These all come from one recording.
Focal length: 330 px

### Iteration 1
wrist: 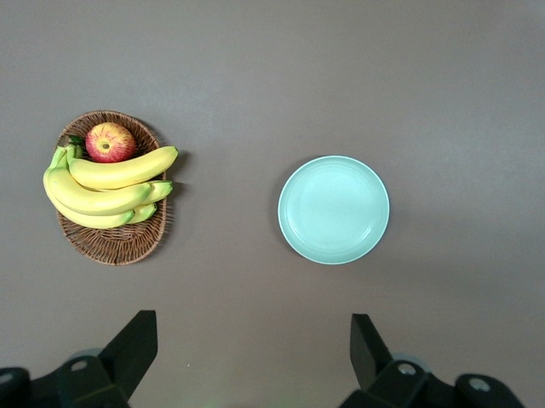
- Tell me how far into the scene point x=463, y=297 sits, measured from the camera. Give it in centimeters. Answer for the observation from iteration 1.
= 63.6

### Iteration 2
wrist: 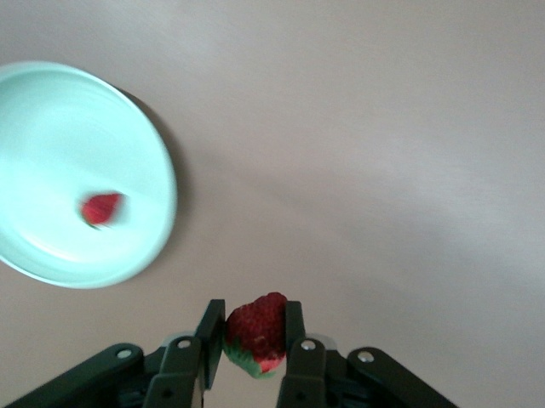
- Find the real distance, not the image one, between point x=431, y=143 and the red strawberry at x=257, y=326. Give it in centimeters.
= 24.4
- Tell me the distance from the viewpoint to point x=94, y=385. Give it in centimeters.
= 9.4
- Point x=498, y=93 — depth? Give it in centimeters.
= 28.7
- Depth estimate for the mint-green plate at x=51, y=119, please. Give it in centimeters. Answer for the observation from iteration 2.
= 29.5
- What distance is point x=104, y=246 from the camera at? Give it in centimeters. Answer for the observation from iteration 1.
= 62.2
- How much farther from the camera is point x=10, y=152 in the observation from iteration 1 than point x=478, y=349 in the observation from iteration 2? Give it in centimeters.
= 25.5
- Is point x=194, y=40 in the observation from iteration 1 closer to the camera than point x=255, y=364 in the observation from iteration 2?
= no
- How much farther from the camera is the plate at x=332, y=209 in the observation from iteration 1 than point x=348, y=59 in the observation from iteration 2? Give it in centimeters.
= 32.9
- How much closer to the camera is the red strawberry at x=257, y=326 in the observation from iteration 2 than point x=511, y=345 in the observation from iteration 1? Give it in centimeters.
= 50.8
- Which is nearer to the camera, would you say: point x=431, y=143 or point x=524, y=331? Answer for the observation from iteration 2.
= point x=431, y=143
